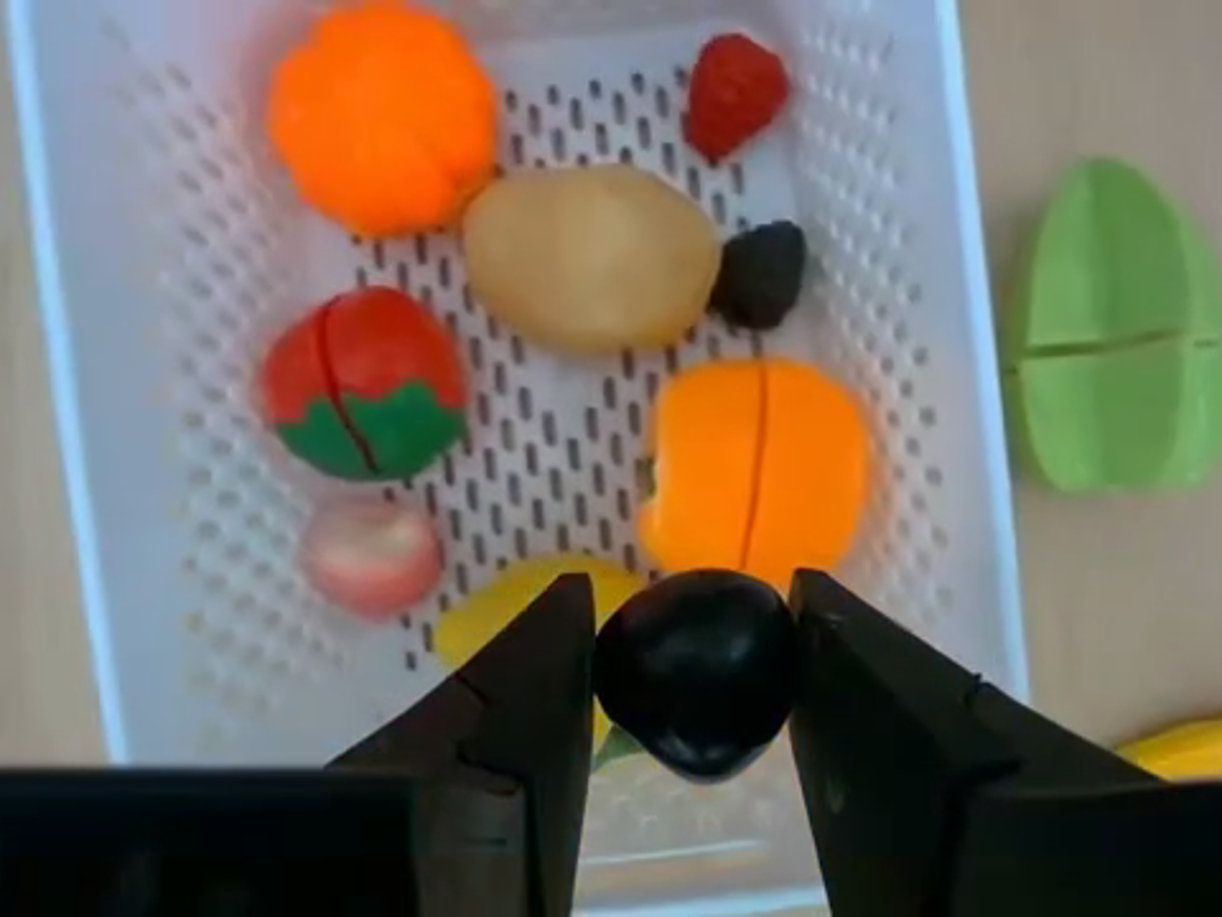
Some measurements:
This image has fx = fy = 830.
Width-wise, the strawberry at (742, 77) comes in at 26 mm.
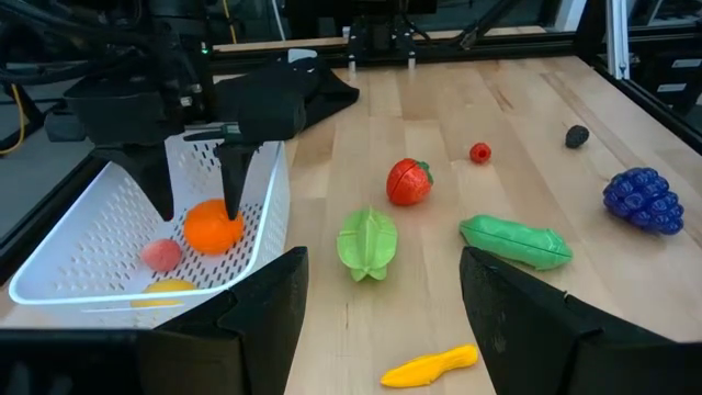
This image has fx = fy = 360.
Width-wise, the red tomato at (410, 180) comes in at 44 mm.
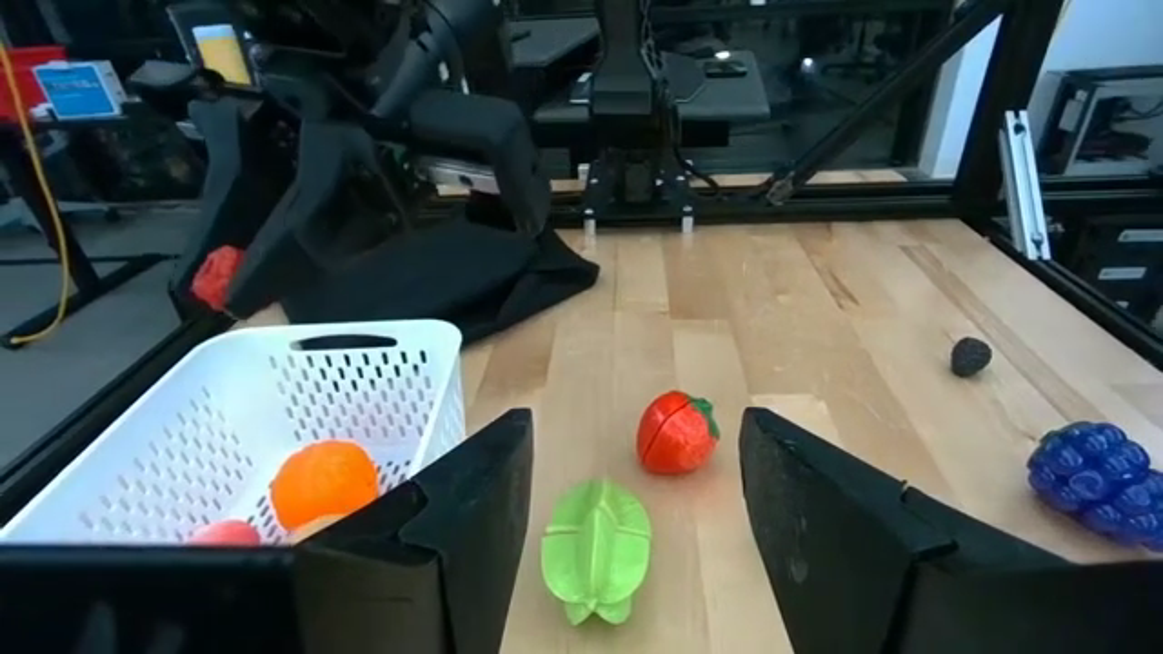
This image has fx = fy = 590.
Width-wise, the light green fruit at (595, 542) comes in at 47 mm.
